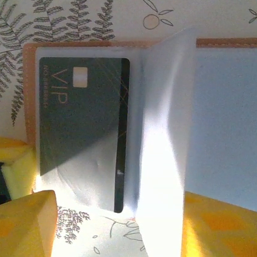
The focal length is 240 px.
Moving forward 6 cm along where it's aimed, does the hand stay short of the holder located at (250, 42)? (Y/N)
N
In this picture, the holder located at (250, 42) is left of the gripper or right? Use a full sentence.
Aligning the TCP with the holder located at (250, 42) requires a shift to the right.
